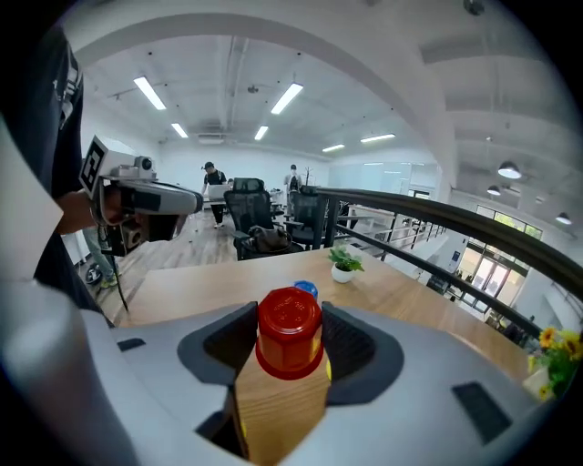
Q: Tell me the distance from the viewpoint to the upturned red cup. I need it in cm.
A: 8.2
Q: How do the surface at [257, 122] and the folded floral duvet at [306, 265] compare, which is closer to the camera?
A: Not in view.
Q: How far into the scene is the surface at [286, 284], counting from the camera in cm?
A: 35.0
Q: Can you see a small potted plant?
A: Yes.
